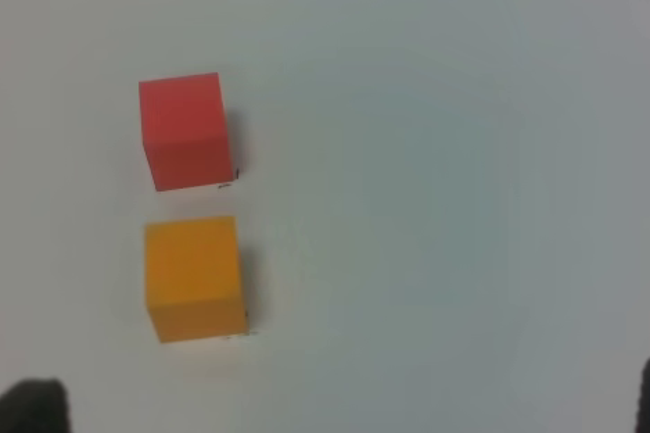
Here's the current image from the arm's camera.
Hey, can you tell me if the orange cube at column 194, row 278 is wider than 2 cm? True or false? true
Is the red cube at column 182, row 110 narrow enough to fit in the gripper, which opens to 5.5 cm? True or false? true
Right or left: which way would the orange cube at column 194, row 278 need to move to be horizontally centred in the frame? right
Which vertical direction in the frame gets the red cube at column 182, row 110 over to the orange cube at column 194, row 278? down
